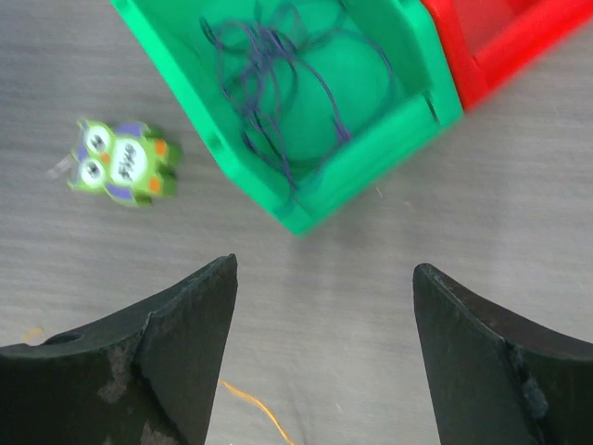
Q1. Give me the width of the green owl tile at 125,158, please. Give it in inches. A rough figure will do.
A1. That'd be about 3 in.

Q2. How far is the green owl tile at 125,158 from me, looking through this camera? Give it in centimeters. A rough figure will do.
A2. About 27 cm from the camera.

